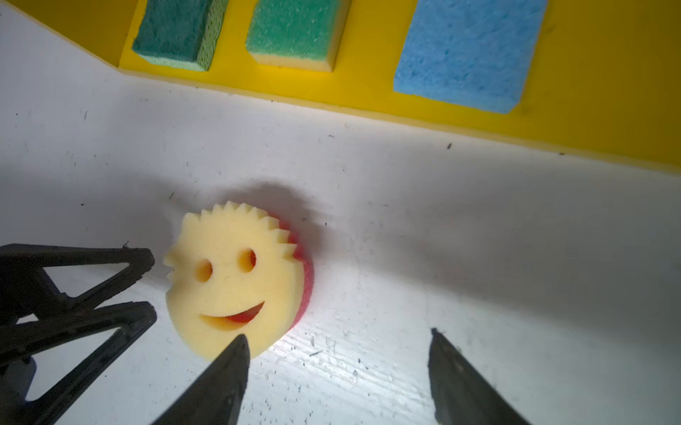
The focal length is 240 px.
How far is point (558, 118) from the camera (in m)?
0.149
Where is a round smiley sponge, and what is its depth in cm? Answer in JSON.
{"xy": [239, 276], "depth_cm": 16.4}
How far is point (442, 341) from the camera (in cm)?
8.7
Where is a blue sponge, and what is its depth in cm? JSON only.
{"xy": [471, 40], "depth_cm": 15.0}
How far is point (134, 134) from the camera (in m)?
0.249
